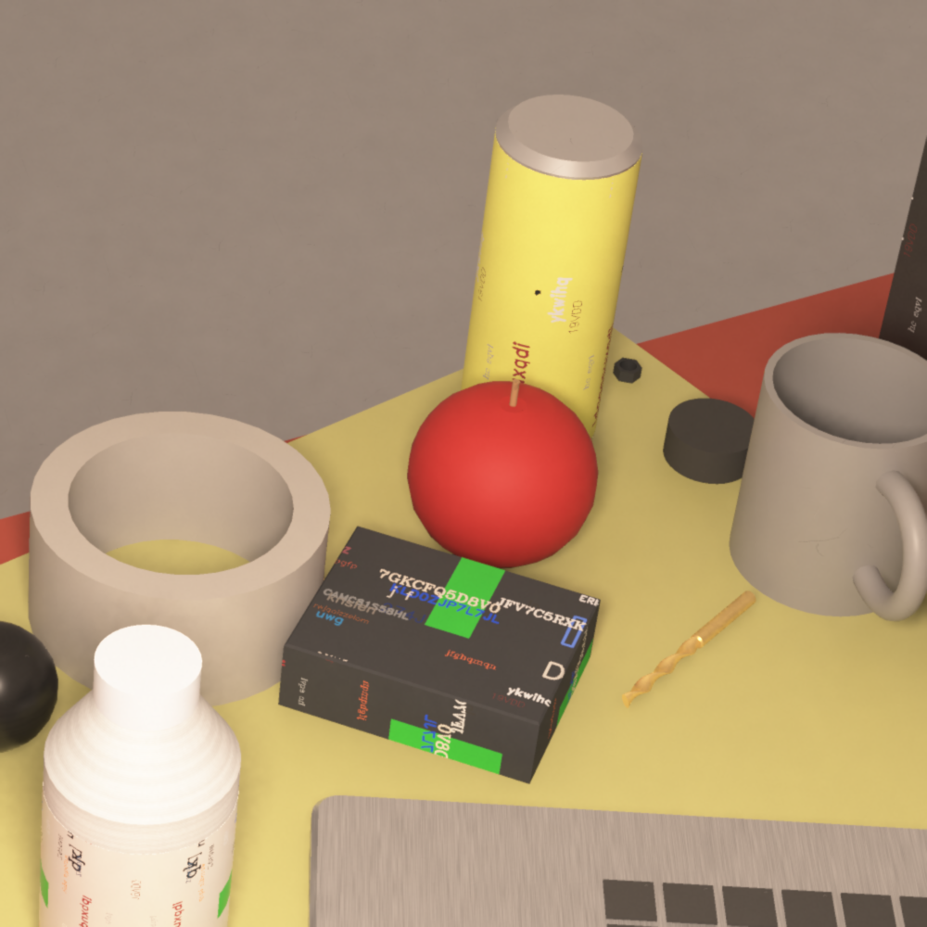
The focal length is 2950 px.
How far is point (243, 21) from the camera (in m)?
3.096
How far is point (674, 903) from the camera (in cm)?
92.0
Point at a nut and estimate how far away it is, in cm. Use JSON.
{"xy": [627, 370], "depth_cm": 116.4}
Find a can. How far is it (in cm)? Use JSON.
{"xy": [553, 248], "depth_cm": 104.7}
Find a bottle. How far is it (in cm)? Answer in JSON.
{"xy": [139, 793], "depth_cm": 82.4}
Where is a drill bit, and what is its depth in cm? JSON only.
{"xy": [692, 644], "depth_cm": 103.2}
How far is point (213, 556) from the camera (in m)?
1.048
